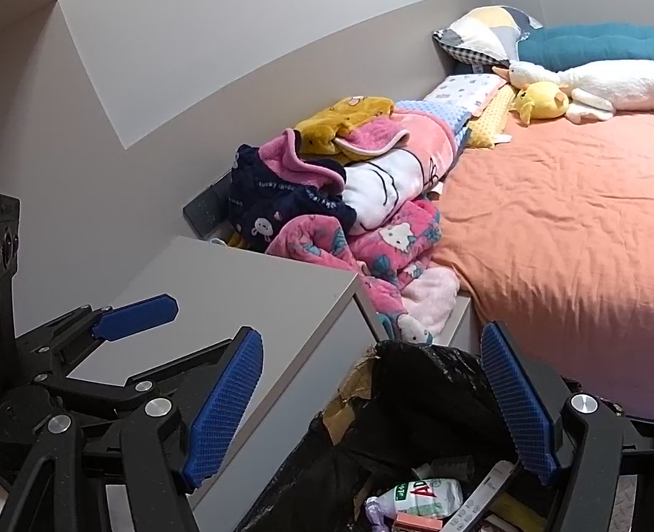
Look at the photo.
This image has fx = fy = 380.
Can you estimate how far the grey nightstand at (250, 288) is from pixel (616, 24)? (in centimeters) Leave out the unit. 199.7
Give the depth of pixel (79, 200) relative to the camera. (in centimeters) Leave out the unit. 59.5
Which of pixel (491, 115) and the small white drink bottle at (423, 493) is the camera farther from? pixel (491, 115)
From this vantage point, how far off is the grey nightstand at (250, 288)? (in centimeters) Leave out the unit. 51.1
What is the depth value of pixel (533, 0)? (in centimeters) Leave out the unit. 175.6
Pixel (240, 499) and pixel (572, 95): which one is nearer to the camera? pixel (240, 499)
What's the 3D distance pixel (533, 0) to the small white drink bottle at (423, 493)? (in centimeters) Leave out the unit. 277.9
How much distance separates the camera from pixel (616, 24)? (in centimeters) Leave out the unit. 110.5
